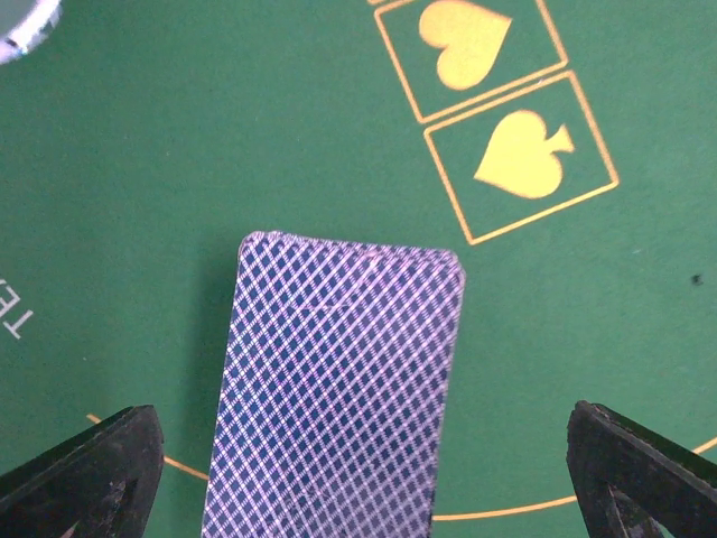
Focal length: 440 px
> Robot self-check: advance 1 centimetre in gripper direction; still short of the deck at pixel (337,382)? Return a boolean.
True
